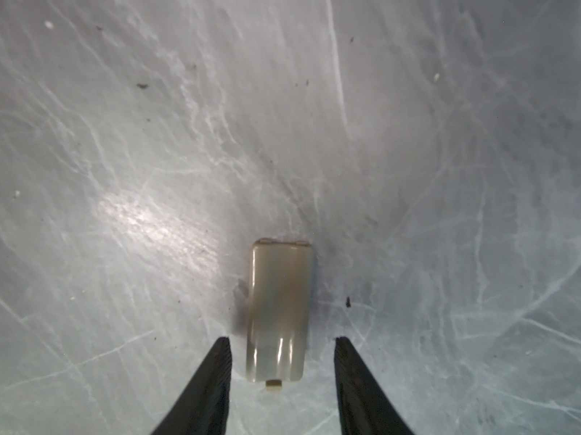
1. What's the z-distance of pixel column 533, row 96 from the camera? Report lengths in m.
around 0.080 m
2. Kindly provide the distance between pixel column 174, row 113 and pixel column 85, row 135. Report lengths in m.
around 0.030 m
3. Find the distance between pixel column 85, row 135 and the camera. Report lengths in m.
around 0.077 m
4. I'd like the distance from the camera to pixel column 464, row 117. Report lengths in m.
around 0.081 m
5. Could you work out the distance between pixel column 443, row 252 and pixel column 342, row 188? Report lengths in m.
around 0.049 m
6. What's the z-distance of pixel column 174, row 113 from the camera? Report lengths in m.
around 0.076 m
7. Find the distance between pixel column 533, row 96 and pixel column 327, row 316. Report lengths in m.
around 0.103 m
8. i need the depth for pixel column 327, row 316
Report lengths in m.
around 0.106 m
